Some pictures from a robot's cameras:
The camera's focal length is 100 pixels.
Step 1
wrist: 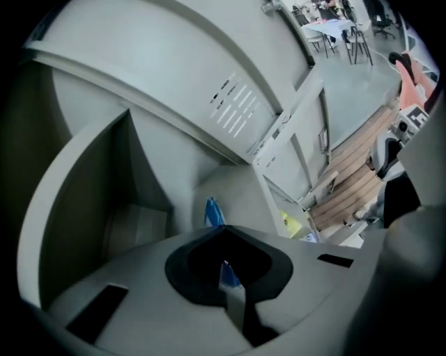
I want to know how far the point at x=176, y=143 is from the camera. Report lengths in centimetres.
17.4
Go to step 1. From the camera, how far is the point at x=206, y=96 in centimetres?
10.6
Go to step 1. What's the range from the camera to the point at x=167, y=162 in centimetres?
20.4
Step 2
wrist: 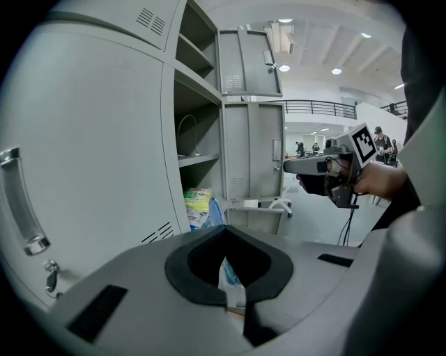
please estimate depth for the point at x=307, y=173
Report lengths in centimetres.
16.5
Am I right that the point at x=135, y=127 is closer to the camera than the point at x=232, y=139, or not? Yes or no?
yes
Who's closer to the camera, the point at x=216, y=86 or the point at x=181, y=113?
point at x=216, y=86
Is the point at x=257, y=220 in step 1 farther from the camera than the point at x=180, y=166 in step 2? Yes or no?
no
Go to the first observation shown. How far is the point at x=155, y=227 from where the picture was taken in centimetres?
34.1
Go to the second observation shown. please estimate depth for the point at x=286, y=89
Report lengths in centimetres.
448.2
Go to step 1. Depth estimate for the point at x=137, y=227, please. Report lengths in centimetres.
29.4
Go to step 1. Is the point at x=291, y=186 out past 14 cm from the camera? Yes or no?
yes
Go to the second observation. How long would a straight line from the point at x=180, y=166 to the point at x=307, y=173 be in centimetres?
29.7
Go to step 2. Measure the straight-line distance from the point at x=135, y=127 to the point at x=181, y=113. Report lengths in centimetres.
48.1
